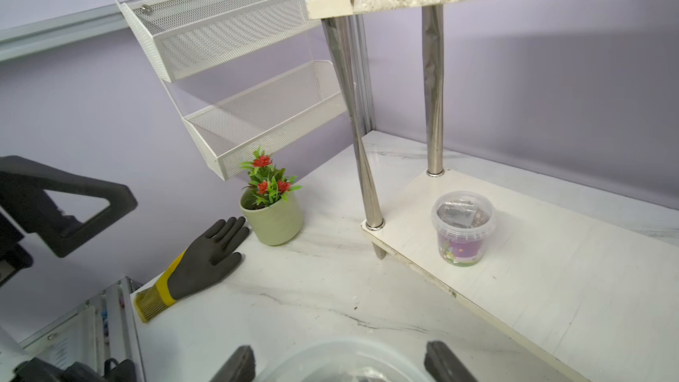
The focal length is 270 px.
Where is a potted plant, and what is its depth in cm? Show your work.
Position in the image: (272, 213)
Edges: (267, 155), (274, 245)
Apparent size = sqrt((274 - 267)^2 + (245 - 155)^2) = 90 px
True size ≈ 16.3 cm
Distance from the camera = focal length * true size / apparent size = 270 * 16.3 / 90 = 48.9 cm
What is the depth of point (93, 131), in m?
0.459
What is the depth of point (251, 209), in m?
0.504
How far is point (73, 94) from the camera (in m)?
0.429
